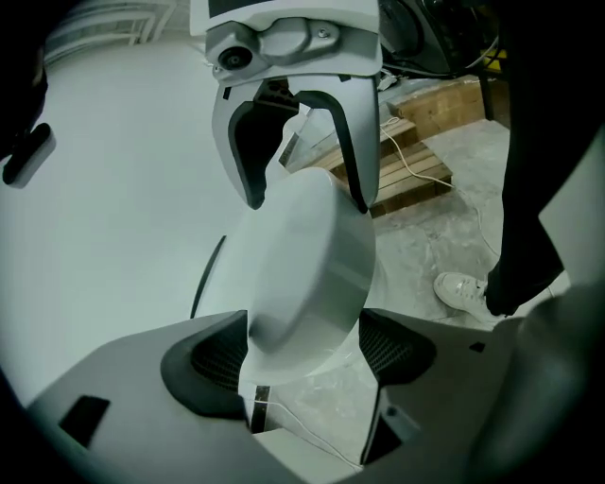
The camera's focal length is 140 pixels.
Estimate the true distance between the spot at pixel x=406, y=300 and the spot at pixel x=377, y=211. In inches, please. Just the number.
17
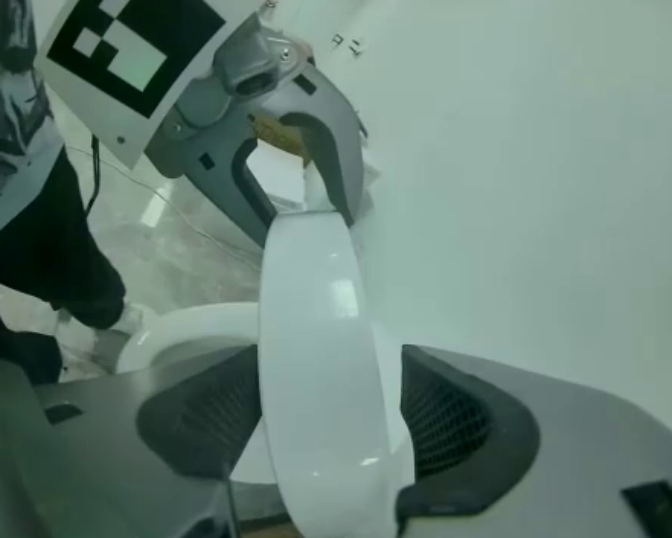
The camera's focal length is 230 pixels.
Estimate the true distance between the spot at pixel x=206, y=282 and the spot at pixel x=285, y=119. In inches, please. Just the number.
37
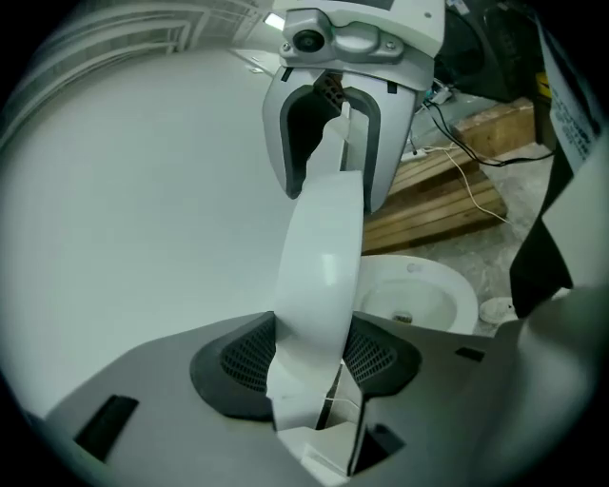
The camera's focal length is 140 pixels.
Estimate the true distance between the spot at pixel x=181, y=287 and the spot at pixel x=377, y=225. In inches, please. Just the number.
47
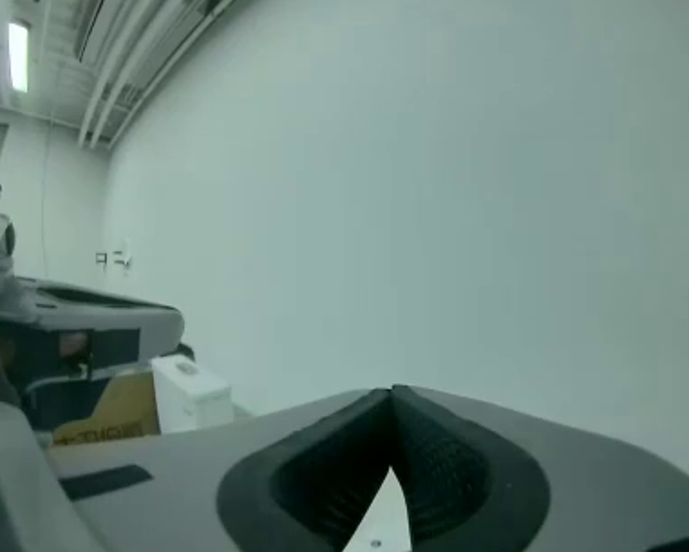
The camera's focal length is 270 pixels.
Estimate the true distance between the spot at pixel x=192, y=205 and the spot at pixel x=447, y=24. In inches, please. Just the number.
46
